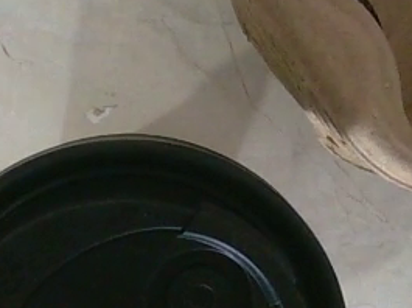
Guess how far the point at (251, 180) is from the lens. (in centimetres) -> 11.4 centimetres
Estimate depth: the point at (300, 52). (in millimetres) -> 152 millimetres
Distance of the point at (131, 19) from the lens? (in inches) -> 8.6 inches
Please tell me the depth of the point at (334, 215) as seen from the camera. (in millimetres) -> 234 millimetres
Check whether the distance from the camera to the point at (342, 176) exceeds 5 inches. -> yes
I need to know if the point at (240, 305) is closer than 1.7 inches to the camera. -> no
